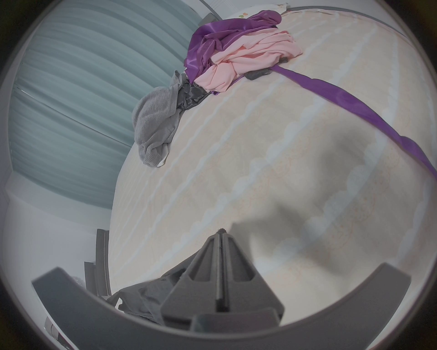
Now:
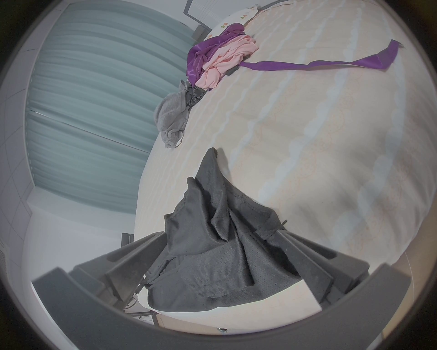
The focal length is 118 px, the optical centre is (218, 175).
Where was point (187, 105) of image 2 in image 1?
[178, 107]
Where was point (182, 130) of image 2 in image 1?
[168, 144]
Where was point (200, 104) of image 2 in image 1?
[198, 111]
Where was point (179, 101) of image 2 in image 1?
[168, 101]
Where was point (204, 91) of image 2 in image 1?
[206, 93]
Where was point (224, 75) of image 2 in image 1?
[243, 77]
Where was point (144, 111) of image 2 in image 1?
[130, 100]
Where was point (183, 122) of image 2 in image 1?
[170, 131]
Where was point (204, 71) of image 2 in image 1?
[212, 64]
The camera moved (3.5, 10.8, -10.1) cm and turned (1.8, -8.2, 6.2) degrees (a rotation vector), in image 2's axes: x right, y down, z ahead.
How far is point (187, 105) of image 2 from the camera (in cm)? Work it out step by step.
Same point in image 1: (178, 107)
Lens distortion: too large to triangulate
Depth ≈ 43.7 cm
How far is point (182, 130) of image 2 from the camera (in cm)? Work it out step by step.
Same point in image 1: (168, 144)
Lens distortion: small
With the camera's turn undone = (168, 144) rotated by (-1.8, 8.2, -6.2) degrees = (185, 154)
Parallax in y = 154 - 130 = 24 px
Pixels from centre = 154 - 175 = -21 px
Depth = (focal length * move down - pixels from centre * move ahead) / parallax = (118 * 10.8 - (-21) * (-10.1)) / 24 = (1274.4 - 212.1) / 24 = 1062.3 / 24 = 44.3 cm
